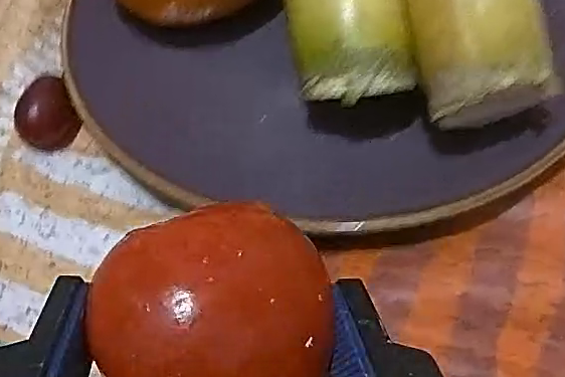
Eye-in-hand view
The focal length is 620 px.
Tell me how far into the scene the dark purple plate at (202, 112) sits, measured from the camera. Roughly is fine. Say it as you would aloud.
nineteen centimetres
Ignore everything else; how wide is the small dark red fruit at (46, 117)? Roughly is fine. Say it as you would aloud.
two centimetres
